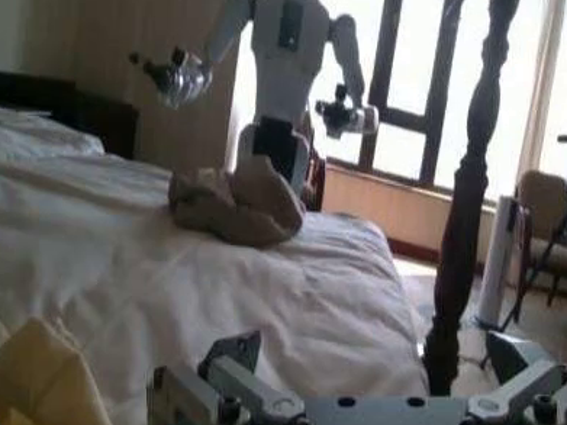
Query: The point at (x=498, y=61) is how far from the camera? [m] Format: JSON
Result: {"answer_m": 1.057}
Query: Find the depth of the point at (x=129, y=242). [m] Format: JSON
Result: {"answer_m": 0.936}
Query: At what distance from the camera does the point at (x=61, y=219) appear? [m] Format: JSON
Result: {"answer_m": 0.963}
Query: Checking: how far is the point at (x=125, y=103) from the point at (x=559, y=119)? [m] Format: JSON
Result: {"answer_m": 3.670}
Query: ok so the point at (x=559, y=119) and the point at (x=200, y=258), which one is further away from the camera in this shot
Format: JSON
Result: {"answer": "point at (x=559, y=119)"}
Query: Not the pixel distance, the real one: how far is the point at (x=190, y=154) from the point at (x=129, y=242)? [m] Format: JSON
Result: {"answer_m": 2.608}
Query: What depth does the camera see the point at (x=125, y=103) at? [m] Format: JSON
Result: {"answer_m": 3.354}
